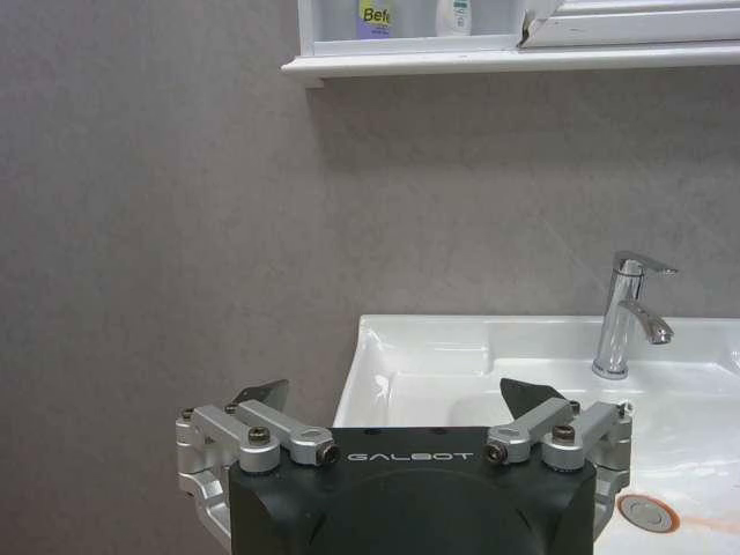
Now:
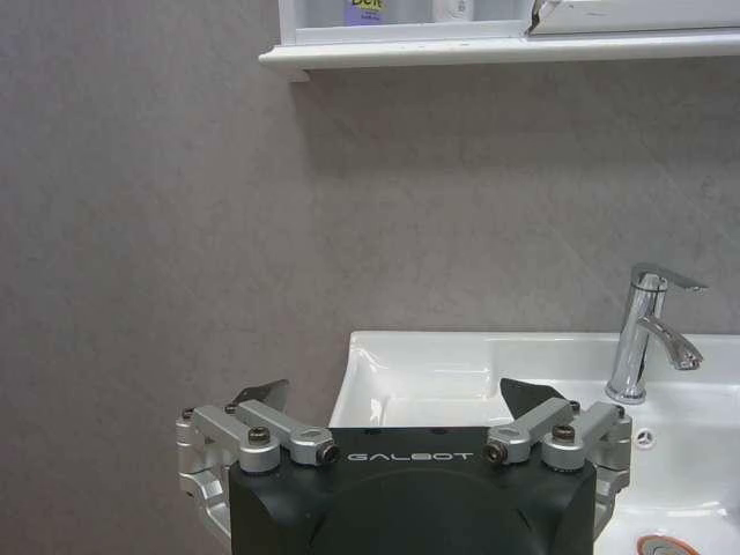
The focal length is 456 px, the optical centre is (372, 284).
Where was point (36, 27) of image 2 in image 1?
[77, 39]
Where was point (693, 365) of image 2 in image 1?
[664, 340]
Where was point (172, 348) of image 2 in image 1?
[195, 331]
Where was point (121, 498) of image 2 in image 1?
[146, 473]
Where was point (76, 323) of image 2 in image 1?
[107, 308]
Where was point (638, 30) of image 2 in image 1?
[616, 44]
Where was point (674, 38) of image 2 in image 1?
[647, 51]
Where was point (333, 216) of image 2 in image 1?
[344, 210]
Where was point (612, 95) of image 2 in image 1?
[596, 100]
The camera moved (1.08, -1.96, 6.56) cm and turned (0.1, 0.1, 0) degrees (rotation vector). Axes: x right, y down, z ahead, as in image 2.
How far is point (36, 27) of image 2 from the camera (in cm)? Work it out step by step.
Match in image 1: (77, 39)
Lens distortion: small
With the camera's turn undone = (77, 39) rotated by (-0.1, -0.1, 0) degrees = (76, 40)
Shift in x = 76 - 36 = 40 px
Pixels from centre = 76 - 372 = -296 px
Depth = (focal length * move right - pixels from centre * move ahead) / shift = (456 * 1.08 - (-296) * 6.56) / 40 = (492.48 - (-1941.76)) / 40 = 2434.24 / 40 = 60.9 cm
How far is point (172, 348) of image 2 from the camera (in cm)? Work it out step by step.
Match in image 1: (195, 331)
Lens distortion: small
With the camera's turn undone = (195, 331) rotated by (-0.1, -0.1, 0) degrees = (194, 332)
Shift in x = 194 - 172 = 22 px
Pixels from centre = 194 - 372 = -178 px
Depth = (focal length * move right - pixels from centre * move ahead) / shift = (456 * 1.08 - (-178) * 6.56) / 22 = (492.48 - (-1167.68)) / 22 = 1660.16 / 22 = 75.5 cm
